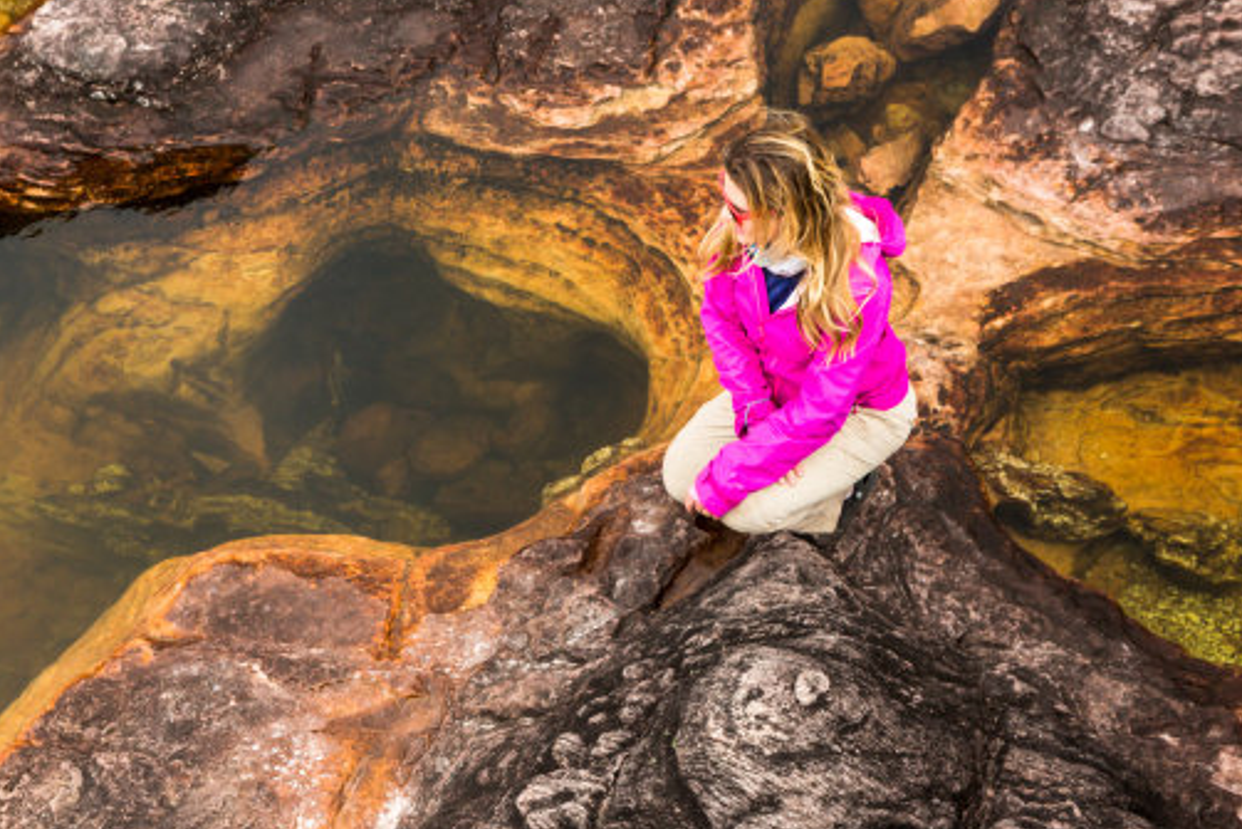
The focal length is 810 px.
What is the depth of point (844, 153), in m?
4.32
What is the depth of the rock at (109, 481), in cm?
434.4
